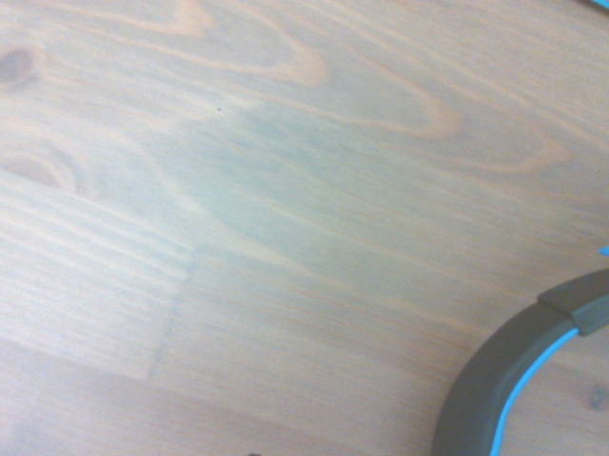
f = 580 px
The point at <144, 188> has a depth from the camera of 17.6cm.
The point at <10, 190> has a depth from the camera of 17.1cm.
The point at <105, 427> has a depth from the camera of 17.1cm.
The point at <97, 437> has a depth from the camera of 17.1cm.
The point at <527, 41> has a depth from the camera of 19.2cm.
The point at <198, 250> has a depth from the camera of 17.7cm.
